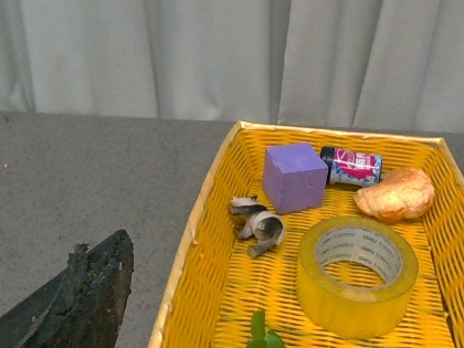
The real width of the tape is roughly 104 mm.
From the viewpoint of this photo, the red-labelled small can is 550 mm away.
When the bread roll and the tape are compared by distance to the camera, the closer is the tape.
